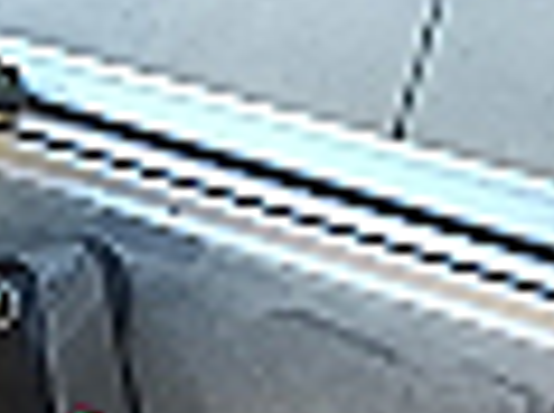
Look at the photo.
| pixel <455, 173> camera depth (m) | 1.073 |
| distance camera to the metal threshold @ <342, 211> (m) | 1.108 |
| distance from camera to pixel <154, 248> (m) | 1.150 |
